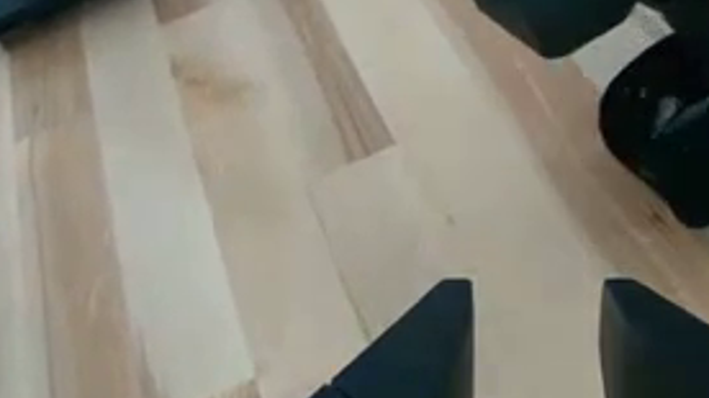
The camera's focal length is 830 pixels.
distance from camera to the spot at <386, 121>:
15.0 inches.
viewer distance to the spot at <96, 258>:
15.2 inches.
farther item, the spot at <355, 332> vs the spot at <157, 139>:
The spot at <157, 139>.
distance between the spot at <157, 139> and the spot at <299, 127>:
2.9 inches.
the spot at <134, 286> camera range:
14.5 inches.
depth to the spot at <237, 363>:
12.9 inches.
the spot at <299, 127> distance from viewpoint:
15.6 inches.
